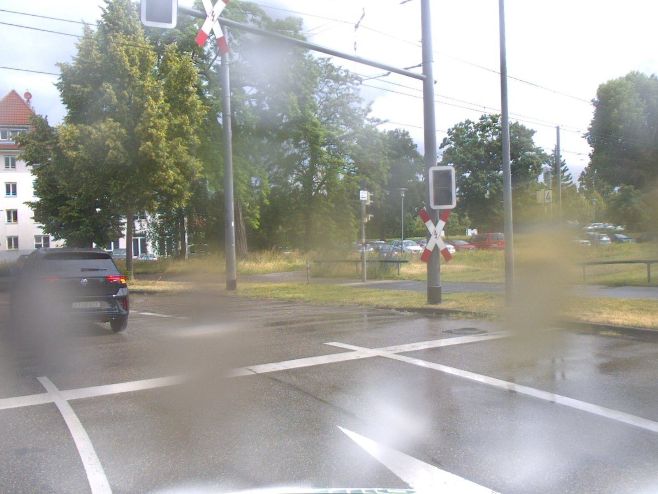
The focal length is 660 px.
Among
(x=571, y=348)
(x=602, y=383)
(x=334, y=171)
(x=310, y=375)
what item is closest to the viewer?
(x=602, y=383)

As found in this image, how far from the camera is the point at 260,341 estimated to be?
11.0 m

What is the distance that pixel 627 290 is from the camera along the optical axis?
18116 mm

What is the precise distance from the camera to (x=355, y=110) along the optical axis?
44.0 meters

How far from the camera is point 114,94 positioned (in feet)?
81.7

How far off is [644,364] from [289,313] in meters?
8.89

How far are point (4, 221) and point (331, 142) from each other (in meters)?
44.2

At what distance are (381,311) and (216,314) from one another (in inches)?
158

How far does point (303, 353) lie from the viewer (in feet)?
31.0

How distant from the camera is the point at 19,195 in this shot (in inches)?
2776

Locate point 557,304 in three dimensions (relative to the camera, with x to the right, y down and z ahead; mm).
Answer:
(4982, 1204, 14516)

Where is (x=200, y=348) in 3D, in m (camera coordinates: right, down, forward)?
(-2.02, 1.51, 10.41)

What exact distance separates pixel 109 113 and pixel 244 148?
6209 millimetres

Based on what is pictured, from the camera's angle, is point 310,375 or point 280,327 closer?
point 310,375

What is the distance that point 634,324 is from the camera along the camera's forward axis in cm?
1103

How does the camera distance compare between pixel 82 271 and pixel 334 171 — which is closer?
pixel 82 271

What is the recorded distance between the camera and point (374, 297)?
61.2 ft

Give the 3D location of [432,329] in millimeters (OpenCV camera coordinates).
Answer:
(1870, 1413, 12021)

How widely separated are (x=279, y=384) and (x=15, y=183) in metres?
71.5

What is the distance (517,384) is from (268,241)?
3958 cm

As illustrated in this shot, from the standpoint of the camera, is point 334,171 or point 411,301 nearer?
point 411,301

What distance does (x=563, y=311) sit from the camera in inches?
502

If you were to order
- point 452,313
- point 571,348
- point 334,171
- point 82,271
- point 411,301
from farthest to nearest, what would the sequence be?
point 334,171 → point 411,301 → point 452,313 → point 82,271 → point 571,348
